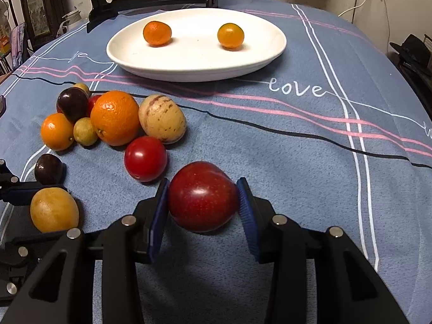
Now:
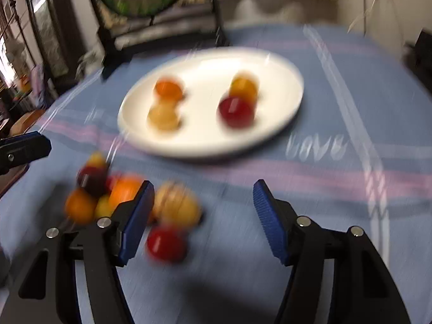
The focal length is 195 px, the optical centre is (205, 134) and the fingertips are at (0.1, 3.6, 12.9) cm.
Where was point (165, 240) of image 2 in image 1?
[148, 151]
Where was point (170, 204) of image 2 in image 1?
[154, 112]
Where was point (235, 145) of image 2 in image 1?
[220, 73]
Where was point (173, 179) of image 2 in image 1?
[158, 94]
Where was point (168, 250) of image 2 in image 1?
[150, 159]
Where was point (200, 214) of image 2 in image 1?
[185, 127]
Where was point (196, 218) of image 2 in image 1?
[181, 128]
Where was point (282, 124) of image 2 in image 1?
[265, 63]
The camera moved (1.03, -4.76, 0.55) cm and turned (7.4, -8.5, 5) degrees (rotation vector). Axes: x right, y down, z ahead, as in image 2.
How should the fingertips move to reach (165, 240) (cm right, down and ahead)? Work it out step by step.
In image 1: (148, 151)
Lens distortion: too large to triangulate
Estimated depth ≈ 12.4 cm
Right of the camera ≈ -2.9 cm
Down from the camera ≈ 7.7 cm
Offset = (right, down, depth) − fingertips = (-2.9, 7.7, 12.4) − (0.1, 3.6, 12.9) = (-3.0, 4.1, -0.5) cm
Would closing now pinch that exact spot? no
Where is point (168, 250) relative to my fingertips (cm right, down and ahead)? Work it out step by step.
In image 1: (150, 159)
Lens distortion: too large to triangulate
Estimated depth ≈ 12.0 cm
Right of the camera ≈ -2.7 cm
Down from the camera ≈ 8.3 cm
Offset = (right, down, depth) − fingertips = (-2.7, 8.3, 12.0) − (0.1, 3.6, 12.9) = (-2.8, 4.7, -0.9) cm
Would closing now pinch that exact spot? no
